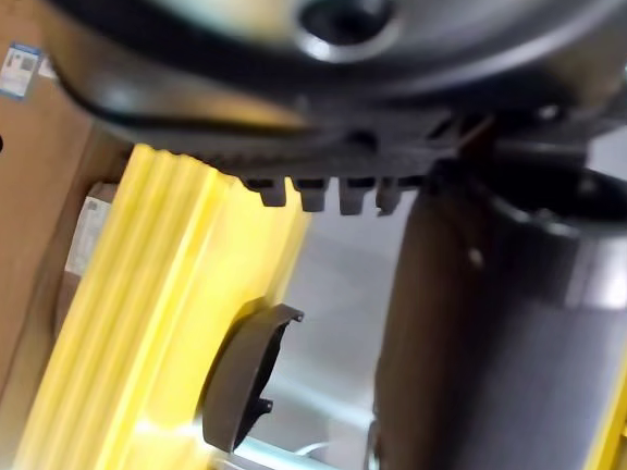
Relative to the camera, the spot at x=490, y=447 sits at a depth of 5 centimetres.
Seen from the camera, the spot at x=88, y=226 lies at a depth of 42 centimetres.
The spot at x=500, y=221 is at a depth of 4 centimetres.
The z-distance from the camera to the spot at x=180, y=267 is 18 centimetres.
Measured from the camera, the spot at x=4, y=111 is 41 centimetres away.
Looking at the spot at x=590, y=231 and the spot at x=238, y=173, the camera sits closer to the spot at x=590, y=231.
